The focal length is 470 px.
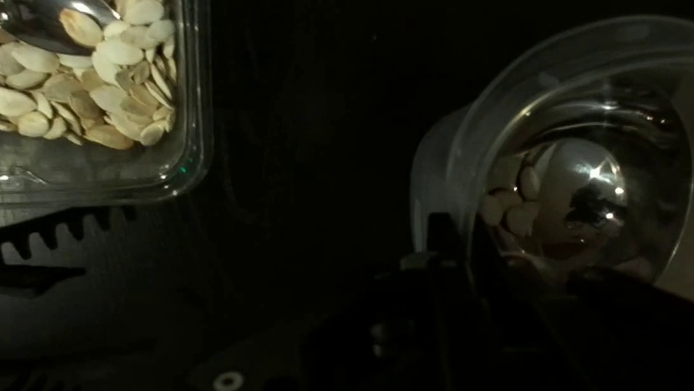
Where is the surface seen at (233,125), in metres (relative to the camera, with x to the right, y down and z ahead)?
(-0.070, -0.044, 0.296)

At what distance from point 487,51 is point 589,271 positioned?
0.233 metres

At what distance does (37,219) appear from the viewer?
0.291 meters

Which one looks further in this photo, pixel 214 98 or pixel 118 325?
pixel 118 325

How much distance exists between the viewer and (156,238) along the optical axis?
31.4 cm

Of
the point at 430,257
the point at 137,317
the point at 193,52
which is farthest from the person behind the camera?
the point at 137,317

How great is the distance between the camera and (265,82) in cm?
29.0

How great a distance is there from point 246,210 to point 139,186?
95 mm

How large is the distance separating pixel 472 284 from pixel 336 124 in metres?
0.213

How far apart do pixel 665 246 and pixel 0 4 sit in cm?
31.2

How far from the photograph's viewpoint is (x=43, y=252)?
0.299 metres

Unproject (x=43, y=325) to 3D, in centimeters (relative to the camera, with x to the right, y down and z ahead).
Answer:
(-20.1, 8.6, 31.9)

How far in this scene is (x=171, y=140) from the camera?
9.94 inches

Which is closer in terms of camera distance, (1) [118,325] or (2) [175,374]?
(1) [118,325]

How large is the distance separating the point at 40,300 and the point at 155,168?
0.143 meters

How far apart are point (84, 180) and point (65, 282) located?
102 millimetres

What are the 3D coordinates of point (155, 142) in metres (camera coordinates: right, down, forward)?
(-0.102, -0.029, 0.256)

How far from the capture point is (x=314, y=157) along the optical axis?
0.318 metres

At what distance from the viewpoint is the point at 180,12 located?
0.776 feet

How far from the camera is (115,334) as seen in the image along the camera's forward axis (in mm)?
335

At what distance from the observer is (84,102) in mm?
236

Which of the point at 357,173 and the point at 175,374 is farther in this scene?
the point at 175,374

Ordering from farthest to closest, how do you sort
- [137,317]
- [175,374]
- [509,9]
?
1. [175,374]
2. [137,317]
3. [509,9]
